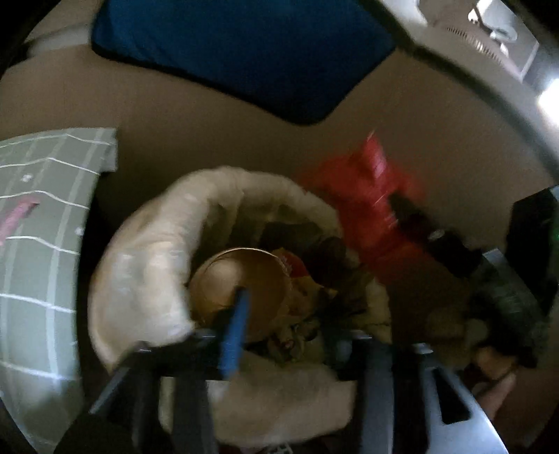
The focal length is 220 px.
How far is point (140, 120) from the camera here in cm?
20.1

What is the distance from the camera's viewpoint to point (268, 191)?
207 millimetres

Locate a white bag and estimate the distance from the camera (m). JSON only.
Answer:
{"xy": [147, 279], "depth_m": 0.101}

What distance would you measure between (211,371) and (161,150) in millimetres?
292

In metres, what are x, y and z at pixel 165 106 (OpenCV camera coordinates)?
(-0.141, -0.160, 0.203)

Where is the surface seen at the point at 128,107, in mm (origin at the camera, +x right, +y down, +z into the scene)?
(-184, -156, 177)

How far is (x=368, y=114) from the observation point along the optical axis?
0.931 feet

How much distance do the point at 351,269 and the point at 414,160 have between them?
0.597 feet

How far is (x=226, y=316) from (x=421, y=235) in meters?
0.110

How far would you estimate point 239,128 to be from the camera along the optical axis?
0.907 ft

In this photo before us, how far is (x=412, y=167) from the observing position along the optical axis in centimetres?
24.9

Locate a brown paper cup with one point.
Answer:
[245,279]

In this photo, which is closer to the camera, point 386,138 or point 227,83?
point 227,83

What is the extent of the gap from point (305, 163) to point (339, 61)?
19.5cm

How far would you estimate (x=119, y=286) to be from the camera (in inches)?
3.64

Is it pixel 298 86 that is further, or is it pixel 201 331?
pixel 298 86

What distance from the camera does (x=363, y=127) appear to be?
299 millimetres

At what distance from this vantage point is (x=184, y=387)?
1.87 inches

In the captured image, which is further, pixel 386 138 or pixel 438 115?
pixel 386 138
